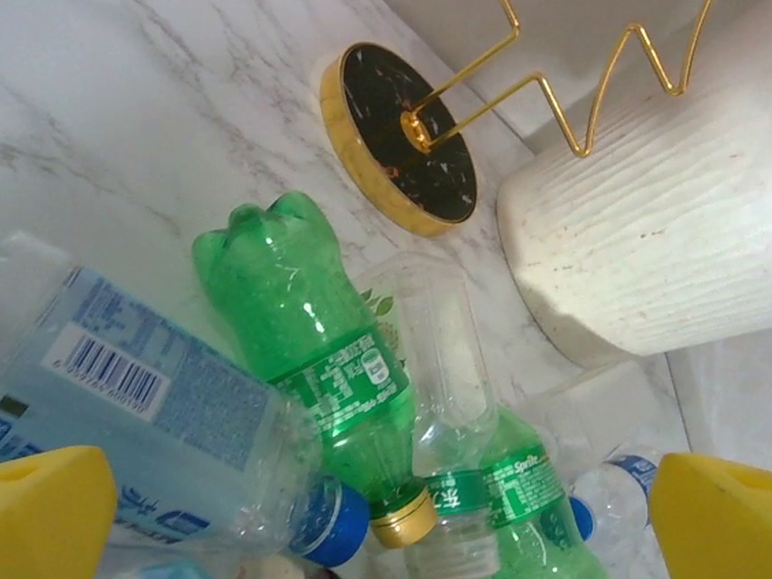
If the blue cap at pixel column 337, row 519 were moved to the other side of the pale blue barcode label at pixel column 81, row 357, which way would it travel in the picture, right or left? Left
Is it false that the pale blue barcode label at pixel column 81, row 357 is closer to the camera than the green bottle at pixel column 305, row 333? No
Seen from the camera, in which direction would pushing the blue cap at pixel column 337, row 519 sideways first bring it nearer to the pale blue barcode label at pixel column 81, row 357: right or left? Left
